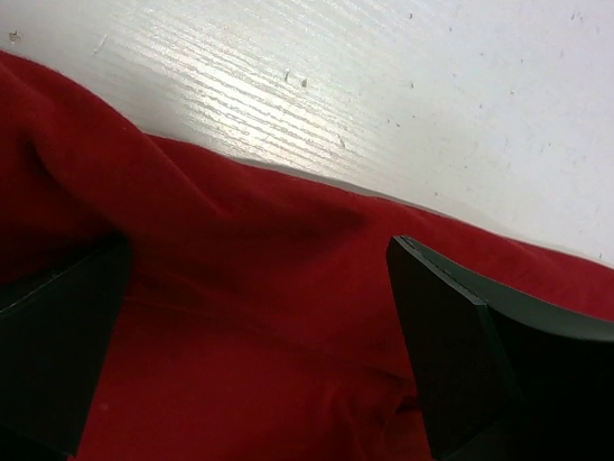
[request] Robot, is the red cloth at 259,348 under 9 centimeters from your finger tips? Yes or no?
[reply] Yes
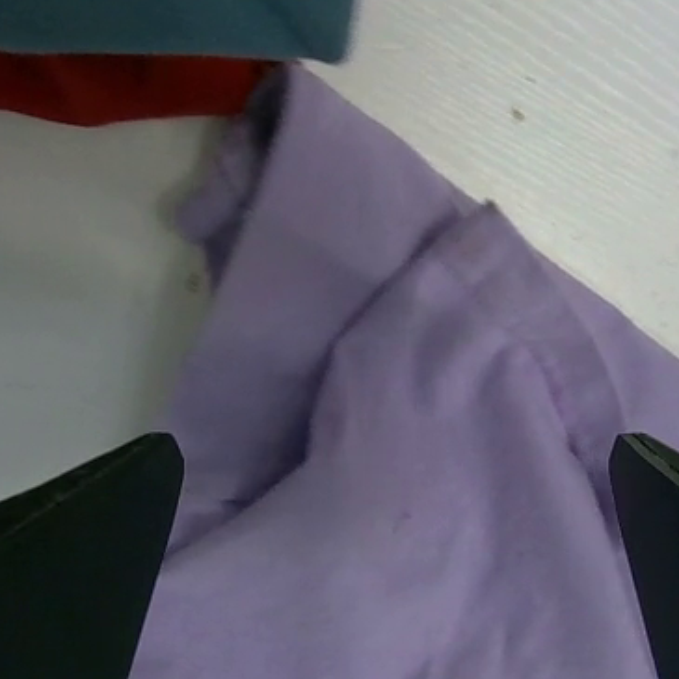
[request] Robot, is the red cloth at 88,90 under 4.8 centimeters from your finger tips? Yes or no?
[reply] No
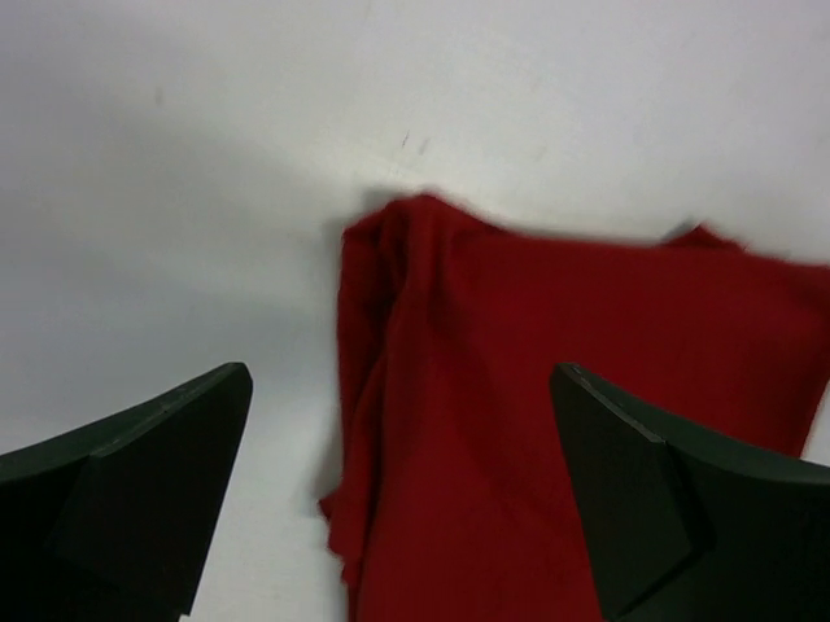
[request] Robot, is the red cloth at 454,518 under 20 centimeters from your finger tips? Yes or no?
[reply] Yes
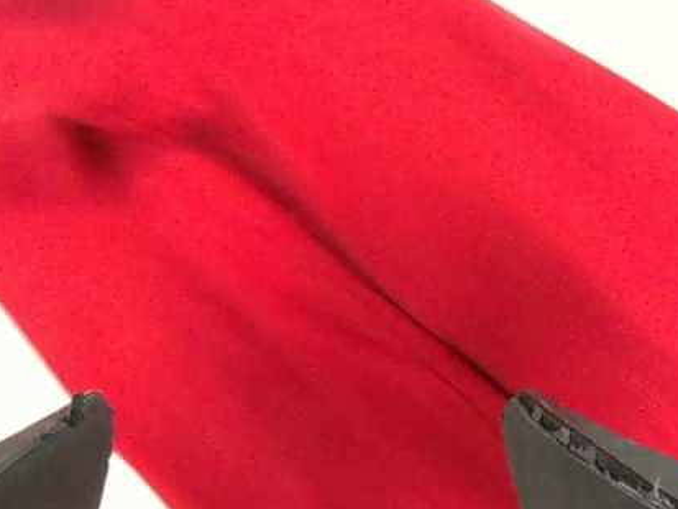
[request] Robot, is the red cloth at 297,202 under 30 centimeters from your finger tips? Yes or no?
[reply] Yes
